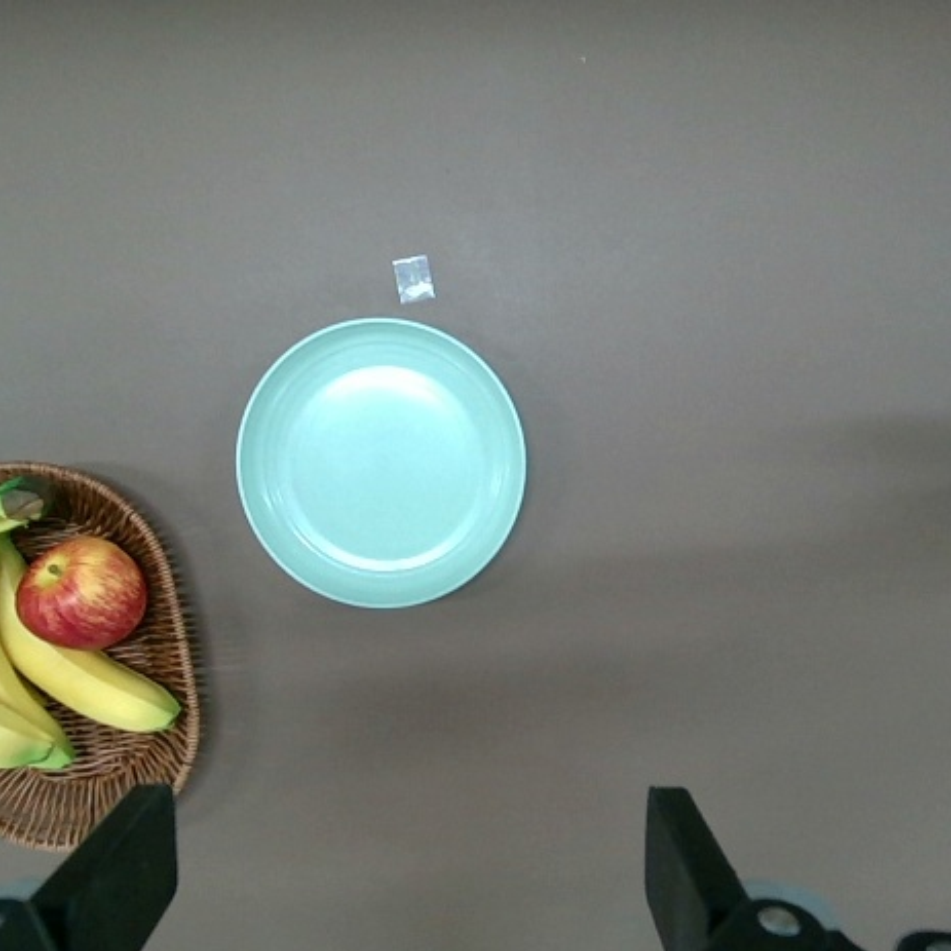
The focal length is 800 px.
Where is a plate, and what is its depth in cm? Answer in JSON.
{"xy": [383, 446], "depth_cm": 55.9}
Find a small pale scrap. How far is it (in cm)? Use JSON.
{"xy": [413, 282], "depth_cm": 55.3}
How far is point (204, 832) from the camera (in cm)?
59.8
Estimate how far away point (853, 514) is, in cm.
57.0
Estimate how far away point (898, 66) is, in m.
0.54
